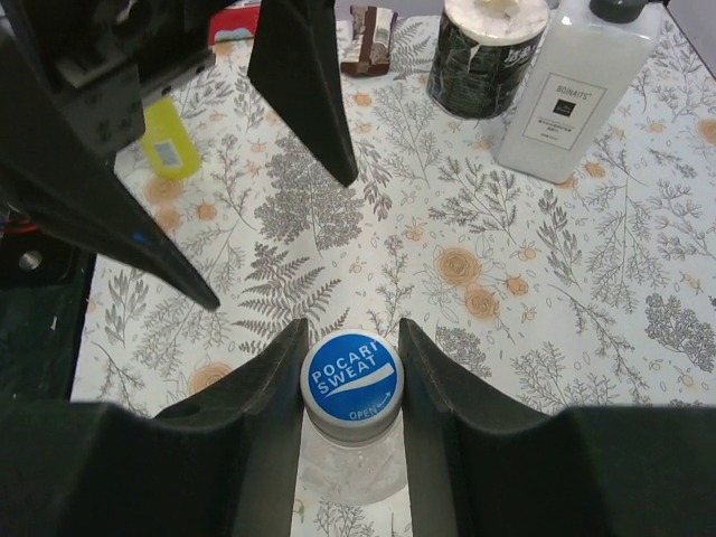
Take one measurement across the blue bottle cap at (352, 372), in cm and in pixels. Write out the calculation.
Physical span ≈ 3.1 cm
Edges: (352, 329), (352, 442)
Span in the image = 442 − 329 = 113 px
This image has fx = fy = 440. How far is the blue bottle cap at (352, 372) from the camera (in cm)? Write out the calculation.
Distance = focal length × physical span ÷ span in the image = 440 × 3.1 ÷ 113 = 12.1 cm
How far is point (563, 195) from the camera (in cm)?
44.7
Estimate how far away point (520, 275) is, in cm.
40.4
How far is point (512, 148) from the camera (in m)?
0.436
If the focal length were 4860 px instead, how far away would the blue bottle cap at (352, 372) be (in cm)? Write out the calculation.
Distance = focal length × physical span ÷ span in the image = 4860 × 3.1 ÷ 113 = 133.3 cm
